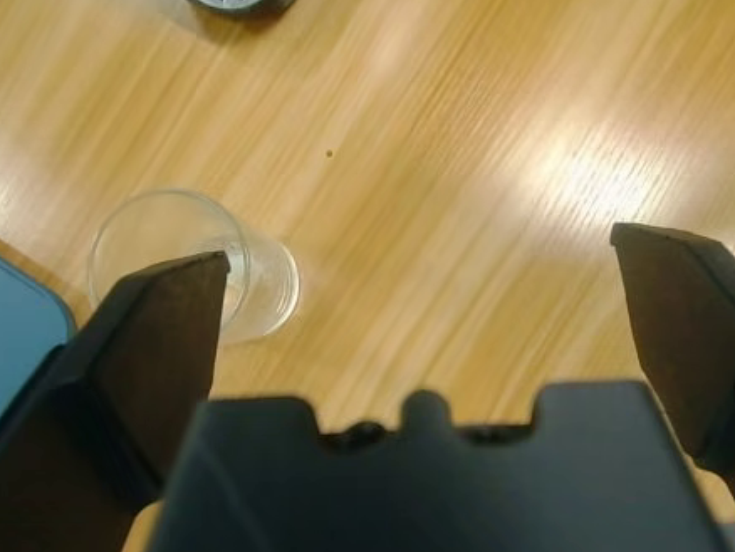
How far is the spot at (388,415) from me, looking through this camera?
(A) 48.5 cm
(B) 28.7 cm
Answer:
(B)
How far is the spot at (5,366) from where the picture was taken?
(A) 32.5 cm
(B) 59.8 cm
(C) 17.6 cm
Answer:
(A)
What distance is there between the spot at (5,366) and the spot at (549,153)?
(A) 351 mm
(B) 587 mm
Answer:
(A)
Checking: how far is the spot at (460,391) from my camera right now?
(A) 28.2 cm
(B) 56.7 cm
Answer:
(A)
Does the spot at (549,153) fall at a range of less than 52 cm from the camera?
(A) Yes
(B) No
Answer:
(A)
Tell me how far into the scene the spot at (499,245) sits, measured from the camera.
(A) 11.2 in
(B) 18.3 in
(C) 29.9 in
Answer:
(A)
